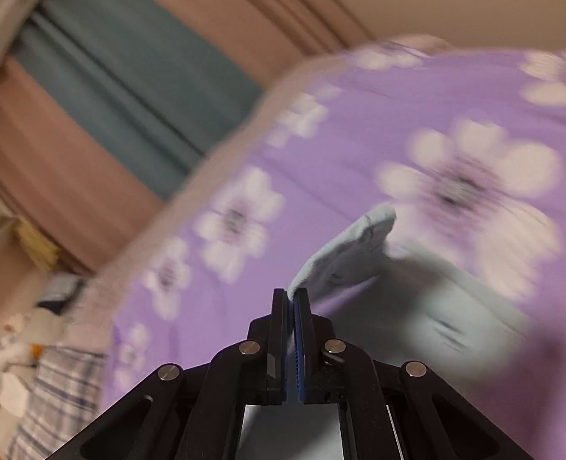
What's the as-the-crow-flies distance from the surface at (x=100, y=173) to the surface at (x=112, y=303) (cm)? Just the number.
77.0
between the surface at (x=231, y=279) and the surface at (x=100, y=173) which is further from camera
surface at (x=100, y=173)
How far is the surface at (x=432, y=82) from where the picture was taken (cm)? Just the number.
39.1
Given the surface at (x=112, y=303) and the surface at (x=175, y=352), return the one farther from the camera.
surface at (x=112, y=303)
